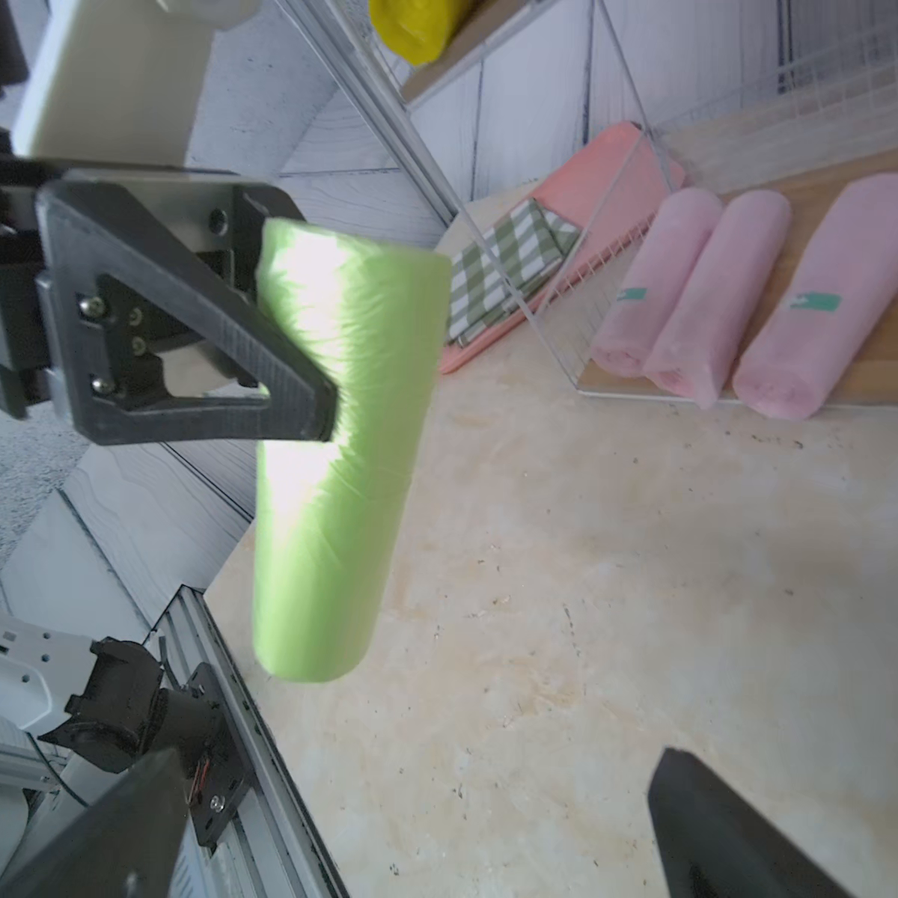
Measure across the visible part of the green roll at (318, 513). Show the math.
Physical span ≈ 12.2 cm
Endpoints: (294, 680), (360, 238)
Span in pixels = √((360 − 294)² + (680 − 238)²) = 447 px
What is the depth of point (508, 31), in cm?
21.8
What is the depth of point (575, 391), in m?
0.422
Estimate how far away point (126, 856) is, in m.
0.072
